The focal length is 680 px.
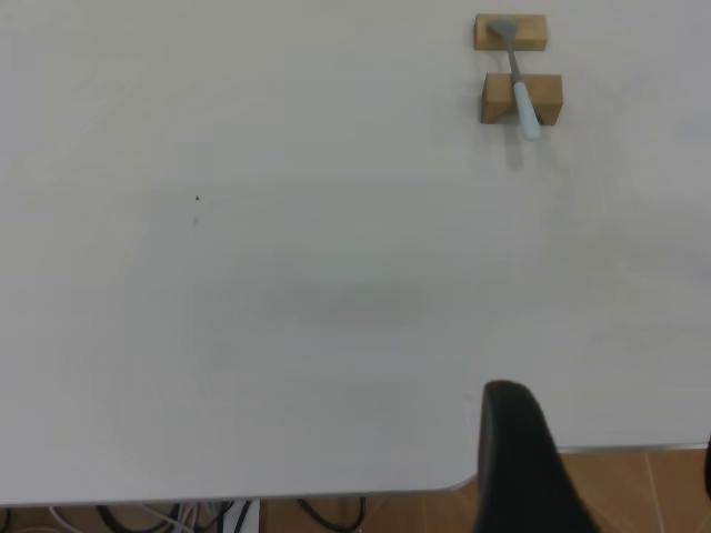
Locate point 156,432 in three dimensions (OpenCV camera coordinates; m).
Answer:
(-0.145, 0.111, 0.480)

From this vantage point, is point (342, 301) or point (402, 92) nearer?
point (342, 301)

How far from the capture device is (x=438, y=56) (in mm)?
614

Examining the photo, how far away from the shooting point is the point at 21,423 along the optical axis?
48.5 cm

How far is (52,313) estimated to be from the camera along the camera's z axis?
1.703 ft

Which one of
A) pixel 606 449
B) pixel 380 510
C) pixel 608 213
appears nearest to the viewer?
pixel 606 449

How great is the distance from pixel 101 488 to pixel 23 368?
0.362ft

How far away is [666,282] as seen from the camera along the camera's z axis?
0.516 m

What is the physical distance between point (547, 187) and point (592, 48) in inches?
6.04

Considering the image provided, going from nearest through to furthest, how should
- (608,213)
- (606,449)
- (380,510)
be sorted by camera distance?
1. (606,449)
2. (608,213)
3. (380,510)

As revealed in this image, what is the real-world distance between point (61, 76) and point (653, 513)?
1191mm

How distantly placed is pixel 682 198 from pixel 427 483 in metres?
0.304

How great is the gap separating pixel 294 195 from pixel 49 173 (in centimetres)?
20.7

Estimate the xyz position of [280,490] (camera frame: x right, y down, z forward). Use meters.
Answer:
(-0.056, 0.146, 0.462)

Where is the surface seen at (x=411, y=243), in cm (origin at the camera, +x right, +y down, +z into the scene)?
(3.8, -2.5, 53.6)

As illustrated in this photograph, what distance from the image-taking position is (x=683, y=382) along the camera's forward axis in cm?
48.4

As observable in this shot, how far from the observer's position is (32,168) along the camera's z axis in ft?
1.886

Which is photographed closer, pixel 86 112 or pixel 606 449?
pixel 606 449

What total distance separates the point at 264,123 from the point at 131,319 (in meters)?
0.201

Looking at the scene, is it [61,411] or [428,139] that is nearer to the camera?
[61,411]

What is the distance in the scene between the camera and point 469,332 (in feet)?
1.652

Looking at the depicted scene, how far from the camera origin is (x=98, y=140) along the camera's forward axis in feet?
1.919

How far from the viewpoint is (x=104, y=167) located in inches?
22.57
